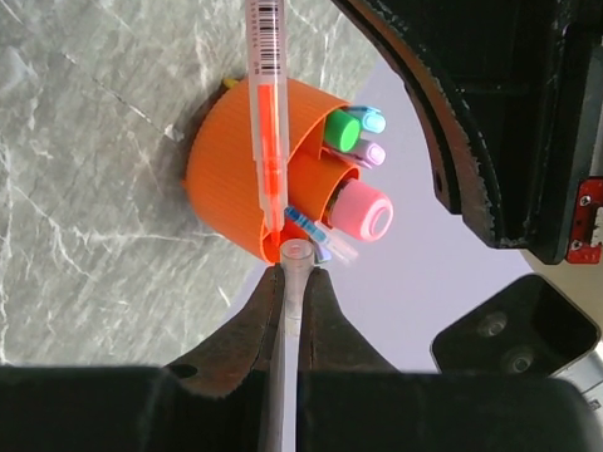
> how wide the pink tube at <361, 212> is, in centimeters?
~4.8 cm.
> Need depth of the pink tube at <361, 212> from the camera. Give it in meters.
~0.380 m.
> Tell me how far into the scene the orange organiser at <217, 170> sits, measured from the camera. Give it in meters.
~0.365 m.
